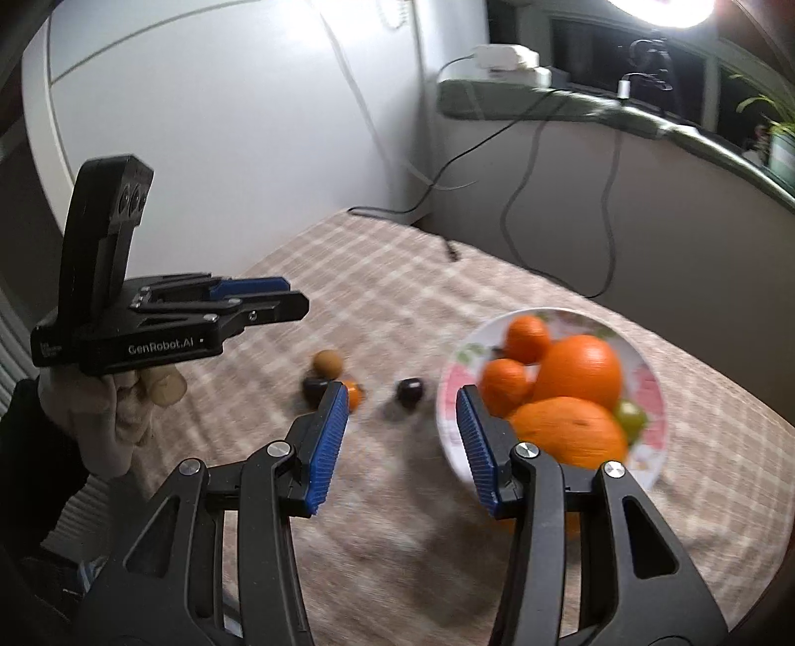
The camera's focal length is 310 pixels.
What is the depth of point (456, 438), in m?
0.18
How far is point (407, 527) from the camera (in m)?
0.16
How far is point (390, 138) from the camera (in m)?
0.52
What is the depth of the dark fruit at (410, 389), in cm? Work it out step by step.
Physical size: about 2.4 cm
Endpoints: (410, 378), (410, 409)
Apparent size = 409 - 378 = 31 px
Depth = focal length * physical size / apparent size = 310 * 2.4 / 31 = 24.0 cm
